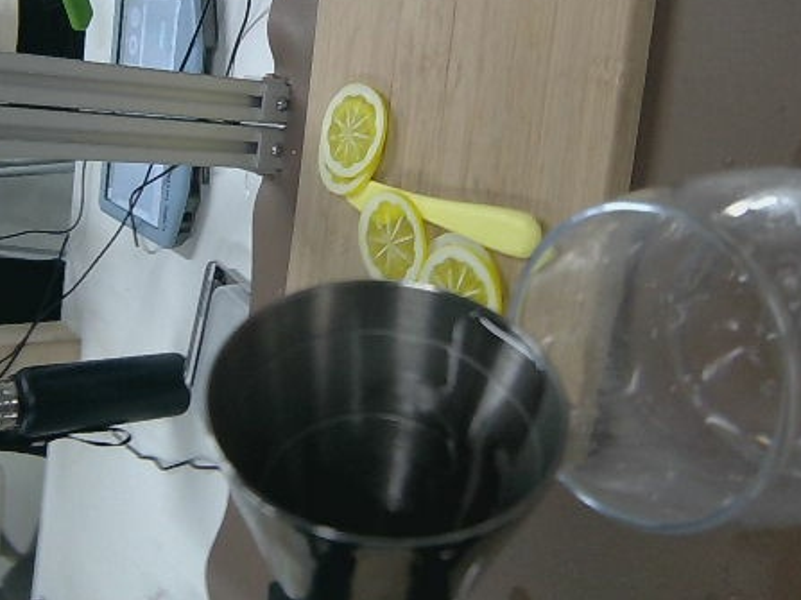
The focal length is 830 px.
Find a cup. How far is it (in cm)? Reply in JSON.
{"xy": [454, 443], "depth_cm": 17.7}
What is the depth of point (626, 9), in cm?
36.5
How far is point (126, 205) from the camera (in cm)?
102.3
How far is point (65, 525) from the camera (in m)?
1.240
